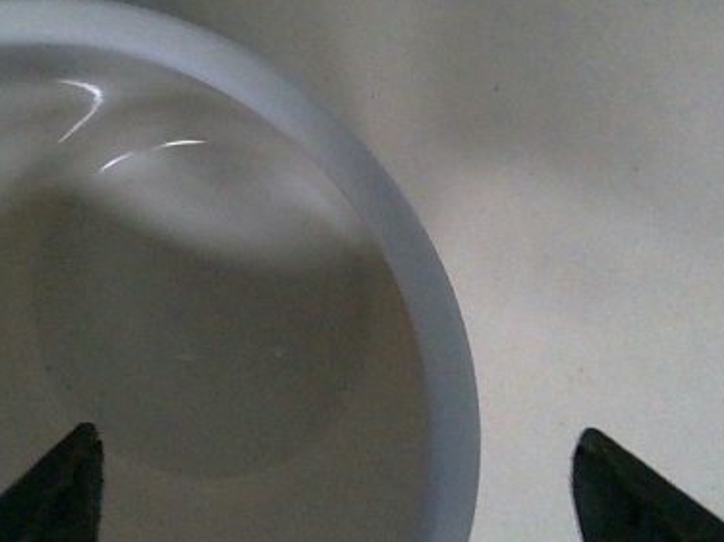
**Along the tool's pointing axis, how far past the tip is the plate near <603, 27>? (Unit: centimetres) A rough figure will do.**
8 centimetres

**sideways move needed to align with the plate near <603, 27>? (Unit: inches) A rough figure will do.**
Right 2 inches

